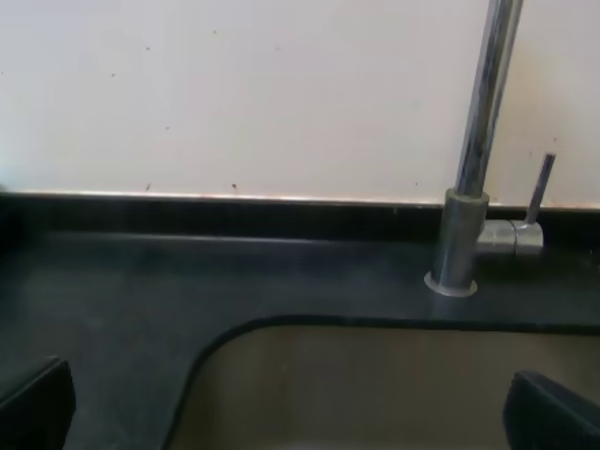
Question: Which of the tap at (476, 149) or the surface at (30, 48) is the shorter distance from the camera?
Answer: The tap at (476, 149)

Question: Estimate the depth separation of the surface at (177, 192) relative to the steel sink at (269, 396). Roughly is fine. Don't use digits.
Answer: Fifteen centimetres

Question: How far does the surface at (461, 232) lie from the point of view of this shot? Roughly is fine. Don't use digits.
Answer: Thirty-nine centimetres

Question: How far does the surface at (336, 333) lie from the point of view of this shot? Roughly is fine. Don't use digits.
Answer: Thirty-seven centimetres

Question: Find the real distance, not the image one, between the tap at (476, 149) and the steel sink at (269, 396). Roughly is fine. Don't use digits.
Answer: Twenty-six centimetres

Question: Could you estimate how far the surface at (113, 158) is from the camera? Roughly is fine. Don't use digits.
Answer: Forty-nine centimetres

